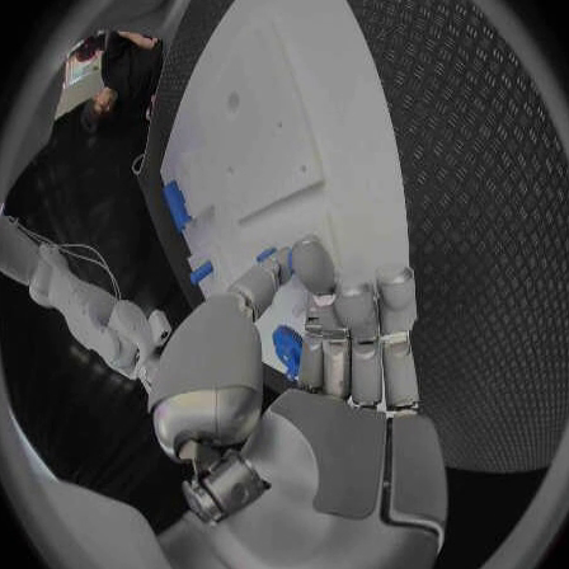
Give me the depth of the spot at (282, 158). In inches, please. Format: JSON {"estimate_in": 4.5}
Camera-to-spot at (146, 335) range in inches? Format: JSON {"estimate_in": 10.2}
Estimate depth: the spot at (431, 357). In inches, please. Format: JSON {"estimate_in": 4.3}
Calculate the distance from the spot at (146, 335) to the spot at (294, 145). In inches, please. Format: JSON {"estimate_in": 13.3}
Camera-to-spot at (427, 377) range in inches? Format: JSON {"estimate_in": 4.7}
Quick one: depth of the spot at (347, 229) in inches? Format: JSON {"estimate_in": 4.5}
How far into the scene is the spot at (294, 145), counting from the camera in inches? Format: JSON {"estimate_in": 4.1}
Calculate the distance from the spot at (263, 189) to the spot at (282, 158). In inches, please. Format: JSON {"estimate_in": 1.2}
